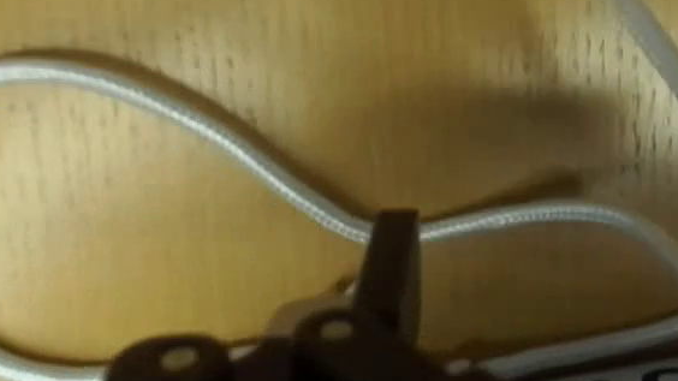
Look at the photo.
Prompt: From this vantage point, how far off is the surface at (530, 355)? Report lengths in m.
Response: I'd say 0.252 meters.

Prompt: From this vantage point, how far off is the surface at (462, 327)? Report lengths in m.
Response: I'd say 0.253 meters.

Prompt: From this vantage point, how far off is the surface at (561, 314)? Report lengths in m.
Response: I'd say 0.251 meters.

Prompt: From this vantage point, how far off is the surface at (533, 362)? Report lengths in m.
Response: I'd say 0.251 meters.

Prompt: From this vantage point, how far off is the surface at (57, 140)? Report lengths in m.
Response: I'd say 0.246 meters.

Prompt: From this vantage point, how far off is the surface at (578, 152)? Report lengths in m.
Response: I'd say 0.238 meters.

